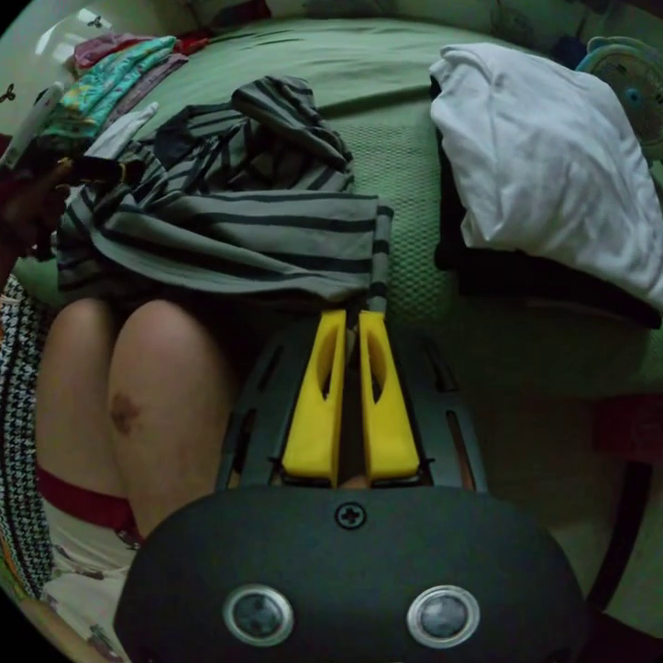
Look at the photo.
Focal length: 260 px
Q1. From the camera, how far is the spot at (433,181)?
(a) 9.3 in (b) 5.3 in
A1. a

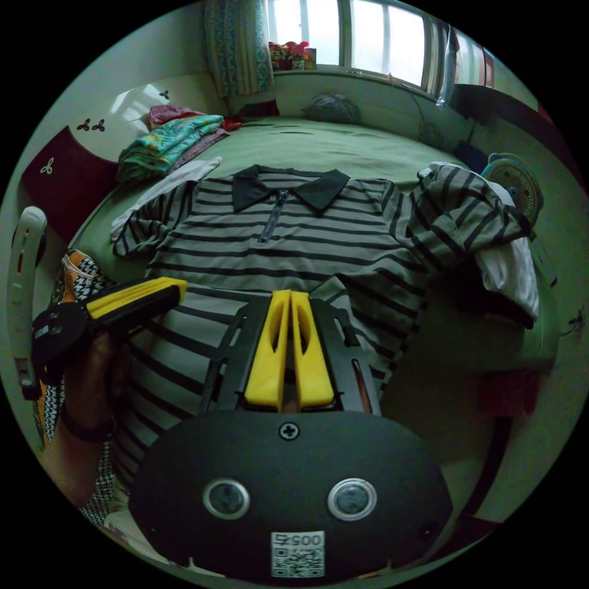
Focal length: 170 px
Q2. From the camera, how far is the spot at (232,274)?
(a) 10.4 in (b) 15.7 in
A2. a

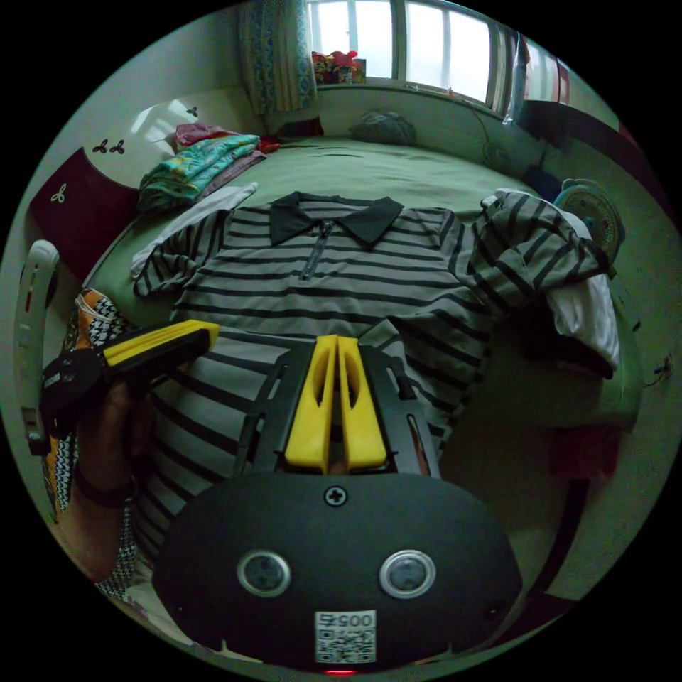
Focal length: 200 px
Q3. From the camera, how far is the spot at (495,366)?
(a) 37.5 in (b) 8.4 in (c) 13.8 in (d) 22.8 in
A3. b

